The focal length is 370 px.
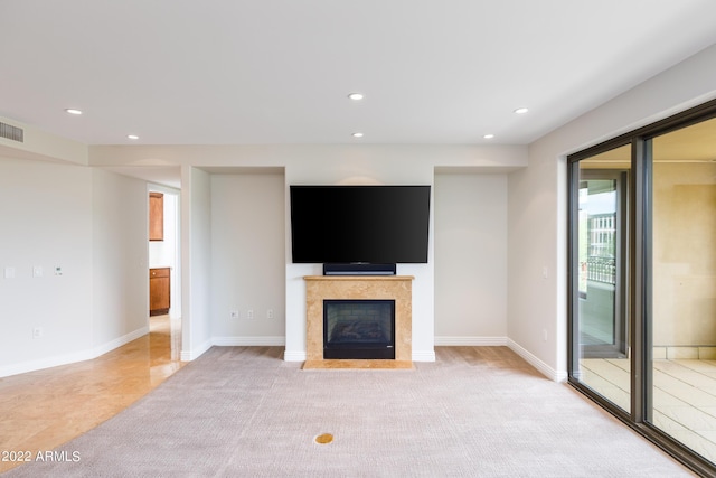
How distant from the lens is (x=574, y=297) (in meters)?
3.68

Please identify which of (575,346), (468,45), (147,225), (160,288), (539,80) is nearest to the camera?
(468,45)

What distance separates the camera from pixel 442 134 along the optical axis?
3.97 m

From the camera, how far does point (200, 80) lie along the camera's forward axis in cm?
256

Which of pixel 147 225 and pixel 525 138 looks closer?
pixel 525 138

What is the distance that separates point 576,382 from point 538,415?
87 cm

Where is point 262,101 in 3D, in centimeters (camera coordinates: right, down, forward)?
(-77, -111, 297)

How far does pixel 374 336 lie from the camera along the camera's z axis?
4.45 m

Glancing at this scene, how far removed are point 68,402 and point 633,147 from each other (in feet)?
17.0

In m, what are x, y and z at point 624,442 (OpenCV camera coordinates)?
(1.90, 1.45, 2.64)

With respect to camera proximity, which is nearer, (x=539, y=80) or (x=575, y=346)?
(x=539, y=80)

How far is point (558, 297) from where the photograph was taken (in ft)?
12.3

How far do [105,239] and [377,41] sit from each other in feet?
14.2

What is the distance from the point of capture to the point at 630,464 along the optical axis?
7.86 feet

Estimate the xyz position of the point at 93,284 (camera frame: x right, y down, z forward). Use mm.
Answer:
(-3179, 551, 4449)

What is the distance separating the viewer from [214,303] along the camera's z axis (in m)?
4.99

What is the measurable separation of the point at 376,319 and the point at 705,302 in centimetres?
295

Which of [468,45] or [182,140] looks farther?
[182,140]

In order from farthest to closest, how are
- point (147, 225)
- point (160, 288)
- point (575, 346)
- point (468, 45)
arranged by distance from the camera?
point (160, 288), point (147, 225), point (575, 346), point (468, 45)

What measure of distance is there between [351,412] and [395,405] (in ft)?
1.30

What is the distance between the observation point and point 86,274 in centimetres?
440

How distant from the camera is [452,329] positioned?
197 inches

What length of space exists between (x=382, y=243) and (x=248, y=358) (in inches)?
83.3
